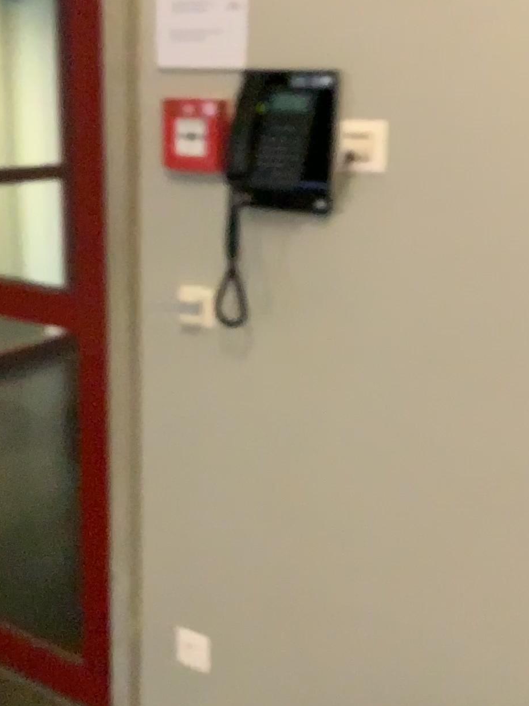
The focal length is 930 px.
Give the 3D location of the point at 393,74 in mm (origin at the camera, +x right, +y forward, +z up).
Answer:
(218, 1572, 470)

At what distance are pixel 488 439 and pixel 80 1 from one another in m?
1.16

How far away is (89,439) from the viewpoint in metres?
2.13

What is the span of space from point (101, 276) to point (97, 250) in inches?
2.3

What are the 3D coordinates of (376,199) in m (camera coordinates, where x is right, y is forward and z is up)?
(0.20, 1.64, 0.27)

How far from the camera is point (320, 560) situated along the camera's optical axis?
1.88m

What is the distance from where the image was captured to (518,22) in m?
1.44

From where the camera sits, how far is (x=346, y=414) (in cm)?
177

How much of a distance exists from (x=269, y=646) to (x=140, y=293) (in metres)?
0.80

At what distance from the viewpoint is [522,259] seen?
1527 mm

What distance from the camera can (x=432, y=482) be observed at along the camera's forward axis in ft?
5.61

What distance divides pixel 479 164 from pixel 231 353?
63cm

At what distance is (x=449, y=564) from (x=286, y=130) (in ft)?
2.74

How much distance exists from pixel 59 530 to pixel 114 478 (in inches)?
56.6

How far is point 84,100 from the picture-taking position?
1.91 metres

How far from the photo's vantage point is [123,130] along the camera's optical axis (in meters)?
1.89

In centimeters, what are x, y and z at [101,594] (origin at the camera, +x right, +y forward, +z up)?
(-39, 222, -57)

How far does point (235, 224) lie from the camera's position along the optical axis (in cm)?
181
